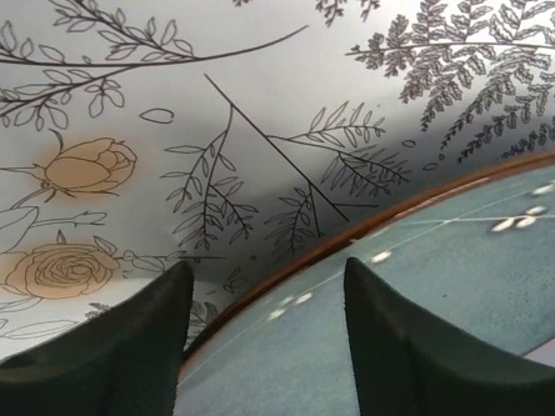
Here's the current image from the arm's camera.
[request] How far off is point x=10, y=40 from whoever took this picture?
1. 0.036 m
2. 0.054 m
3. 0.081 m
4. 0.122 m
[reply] 3.
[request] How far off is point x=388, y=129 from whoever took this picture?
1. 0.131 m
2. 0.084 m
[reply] 1.
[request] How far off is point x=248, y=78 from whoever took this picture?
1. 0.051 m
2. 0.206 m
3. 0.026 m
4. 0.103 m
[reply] 4.
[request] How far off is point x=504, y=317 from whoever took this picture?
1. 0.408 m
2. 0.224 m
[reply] 2.
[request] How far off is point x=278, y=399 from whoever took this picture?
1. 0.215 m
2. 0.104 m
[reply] 1.
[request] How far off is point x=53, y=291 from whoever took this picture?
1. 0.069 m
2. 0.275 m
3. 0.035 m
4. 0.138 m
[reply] 4.
